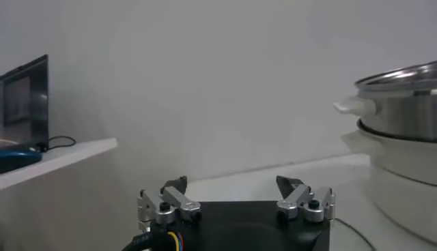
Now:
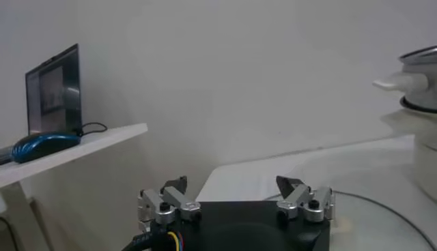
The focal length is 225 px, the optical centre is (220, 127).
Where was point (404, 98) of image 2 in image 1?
[360, 120]
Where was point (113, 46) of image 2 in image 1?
[87, 57]
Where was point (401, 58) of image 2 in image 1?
[356, 83]
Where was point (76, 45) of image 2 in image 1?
[46, 56]
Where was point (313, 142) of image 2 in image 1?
[285, 158]
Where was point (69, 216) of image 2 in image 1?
[30, 235]
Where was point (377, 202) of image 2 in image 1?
[338, 218]
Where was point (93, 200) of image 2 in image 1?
[59, 217]
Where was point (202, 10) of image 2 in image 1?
[178, 27]
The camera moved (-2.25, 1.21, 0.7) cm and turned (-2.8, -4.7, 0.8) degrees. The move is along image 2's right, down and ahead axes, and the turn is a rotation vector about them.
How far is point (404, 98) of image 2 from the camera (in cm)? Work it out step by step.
In image 1: (360, 120)
Lens distortion: small
With the camera's turn undone = (360, 120) rotated by (2.8, 4.7, -0.8) degrees = (387, 106)
Shift in x = 387 − 404 = -17 px
Pixels from centre = 387 − 220 = 167 px
Depth = (focal length × move right − pixels from centre × move ahead) ÷ shift = (225 × (-2.25) − 167 × 0.7) ÷ (-17) = (-506.25 − 116.9) ÷ (-17) = -623.15 ÷ (-17) = 36.7 cm
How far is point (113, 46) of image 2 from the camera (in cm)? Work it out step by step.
In image 1: (87, 57)
Lens distortion: small
With the camera's turn undone = (87, 57) rotated by (2.8, 4.7, -0.8) degrees = (108, 50)
Shift in x = 108 − 113 = -5 px, too small to triangulate
Depth ≈ 73.7 cm
